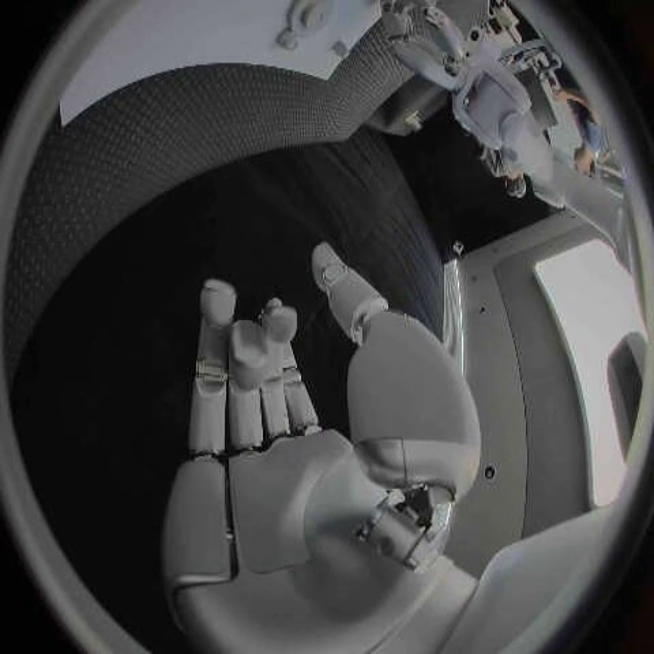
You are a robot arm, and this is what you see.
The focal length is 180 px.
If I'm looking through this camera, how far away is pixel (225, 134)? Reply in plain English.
0.204 metres or so.
